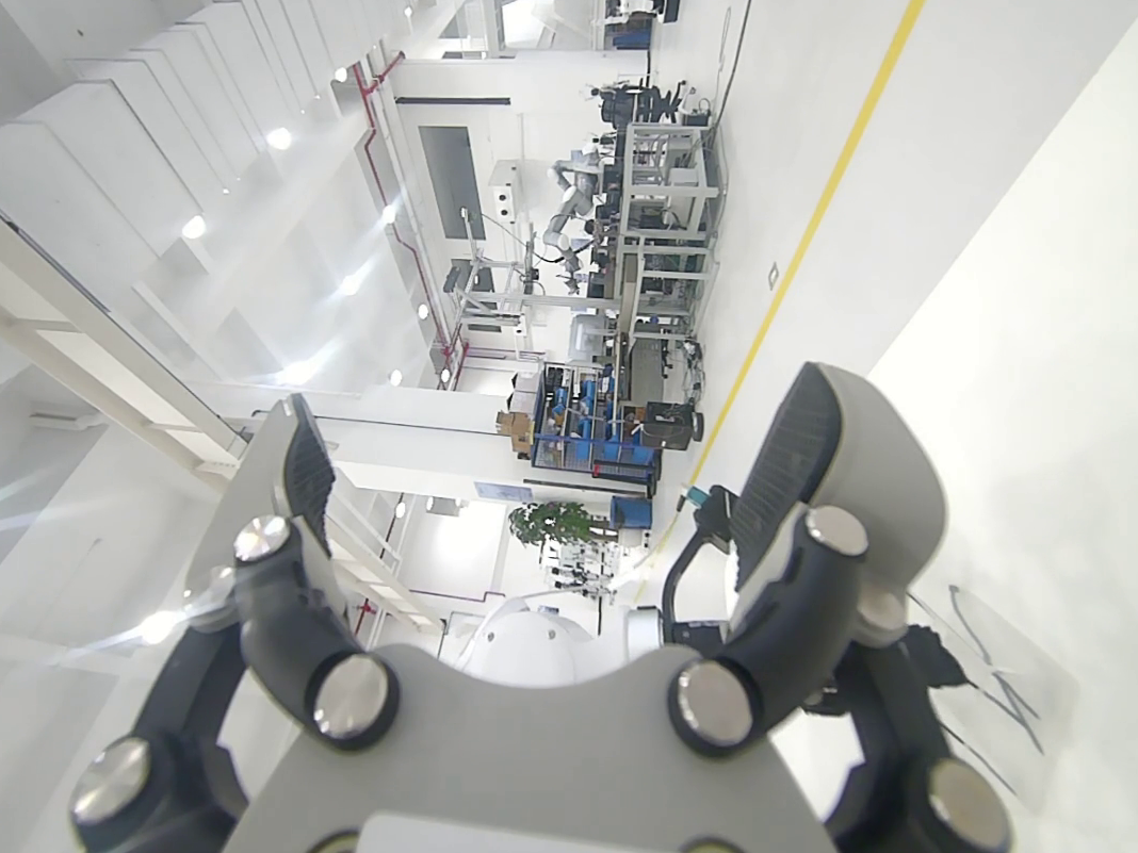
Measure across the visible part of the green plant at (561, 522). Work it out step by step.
Physical span: about 122.2 cm
Endpoints: (508, 526), (602, 519)
Span in the image = sqrt((602 - 508)^2 + (526 - 519)^2) = 94 px
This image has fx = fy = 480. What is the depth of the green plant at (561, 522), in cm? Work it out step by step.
Depth = focal length * physical span / span in the image = 480 * 122.2 / 94 = 624.0 cm
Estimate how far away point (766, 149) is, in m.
2.98
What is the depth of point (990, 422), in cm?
31.6
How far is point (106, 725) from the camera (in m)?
4.95
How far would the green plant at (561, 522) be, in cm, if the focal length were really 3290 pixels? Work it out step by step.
Depth = focal length * physical span / span in the image = 3290 * 122.2 / 94 = 4277.0 cm
